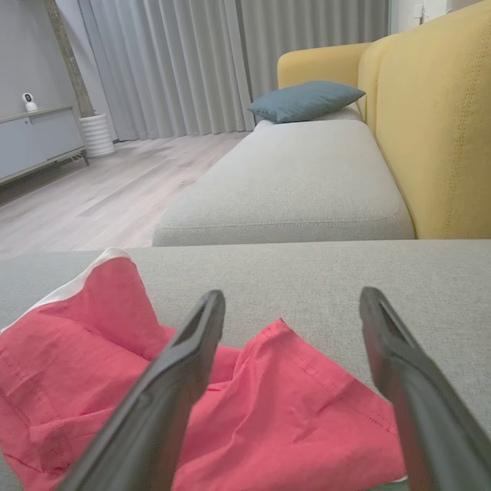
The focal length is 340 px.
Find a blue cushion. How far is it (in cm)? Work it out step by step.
Position in the image: (303, 101)
Edge pixels: (256, 115), (354, 88)
Span in pixels = √((354 - 256)² + (115 - 88)²) = 102 px
Actual span ≈ 51.2 cm
Distance from the camera = focal length × actual span / span in pixels = 340 × 51.2 / 102 = 170.7 cm
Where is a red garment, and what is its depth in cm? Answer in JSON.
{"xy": [291, 428], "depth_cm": 21.3}
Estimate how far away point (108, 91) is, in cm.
361.6
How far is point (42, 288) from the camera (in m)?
0.460
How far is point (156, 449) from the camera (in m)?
0.062
